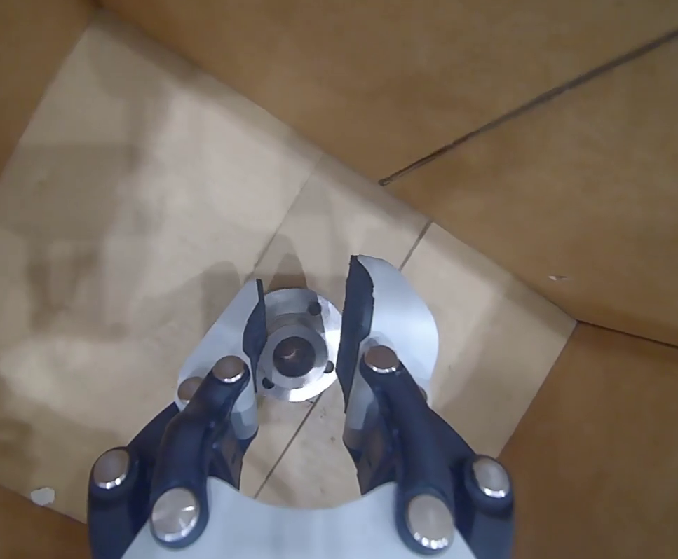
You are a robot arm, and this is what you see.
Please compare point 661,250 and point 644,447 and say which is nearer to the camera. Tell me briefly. Point 661,250, I think.
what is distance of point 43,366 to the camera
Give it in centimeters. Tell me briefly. Somewhere near 14 cm.
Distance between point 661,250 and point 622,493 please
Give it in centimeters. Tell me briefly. approx 11 cm
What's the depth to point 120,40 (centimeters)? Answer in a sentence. The camera is 14 cm from point 120,40.
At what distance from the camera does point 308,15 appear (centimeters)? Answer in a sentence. The camera is 8 cm from point 308,15.
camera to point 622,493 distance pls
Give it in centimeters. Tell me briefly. Depth: 13 cm.
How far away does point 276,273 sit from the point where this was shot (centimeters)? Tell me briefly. Looks like 16 cm.
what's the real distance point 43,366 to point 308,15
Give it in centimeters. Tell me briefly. Best guess: 18 cm.
